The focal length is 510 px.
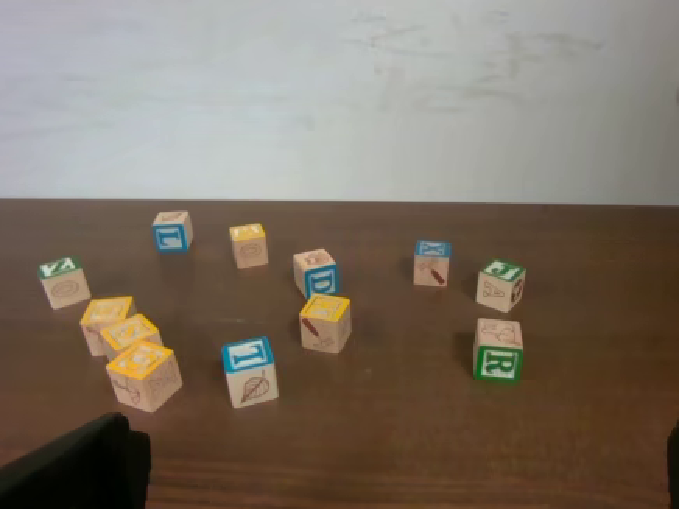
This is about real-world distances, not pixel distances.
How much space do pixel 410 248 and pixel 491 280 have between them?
0.13 metres

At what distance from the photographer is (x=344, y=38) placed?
54.2cm

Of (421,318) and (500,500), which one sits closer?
(500,500)

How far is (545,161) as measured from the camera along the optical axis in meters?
0.59

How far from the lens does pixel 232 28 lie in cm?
54.9

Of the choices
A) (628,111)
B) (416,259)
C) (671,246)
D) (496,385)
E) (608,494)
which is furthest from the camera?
(628,111)

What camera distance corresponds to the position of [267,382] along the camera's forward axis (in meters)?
0.33

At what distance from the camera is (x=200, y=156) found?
0.62m

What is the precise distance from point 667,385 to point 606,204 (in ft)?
1.09

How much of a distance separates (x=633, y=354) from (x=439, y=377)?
151 mm

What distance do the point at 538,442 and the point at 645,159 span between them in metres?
0.44

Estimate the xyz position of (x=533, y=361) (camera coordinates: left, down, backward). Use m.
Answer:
(-0.142, 0.079, -0.358)

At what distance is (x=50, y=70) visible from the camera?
588mm

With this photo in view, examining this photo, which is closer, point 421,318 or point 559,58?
point 421,318

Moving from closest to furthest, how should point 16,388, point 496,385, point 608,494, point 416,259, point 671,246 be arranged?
point 608,494, point 496,385, point 16,388, point 416,259, point 671,246

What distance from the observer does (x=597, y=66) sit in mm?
534

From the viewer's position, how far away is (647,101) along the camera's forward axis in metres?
0.55

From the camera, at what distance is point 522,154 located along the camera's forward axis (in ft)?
1.93

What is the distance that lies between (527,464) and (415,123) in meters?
0.41

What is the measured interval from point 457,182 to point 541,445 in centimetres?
37.9

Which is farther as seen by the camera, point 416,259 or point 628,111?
point 628,111

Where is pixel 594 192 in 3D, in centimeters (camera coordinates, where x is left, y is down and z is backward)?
(-31.7, -7.8, -60.3)

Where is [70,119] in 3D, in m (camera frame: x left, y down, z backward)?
(0.310, -0.157, -0.613)
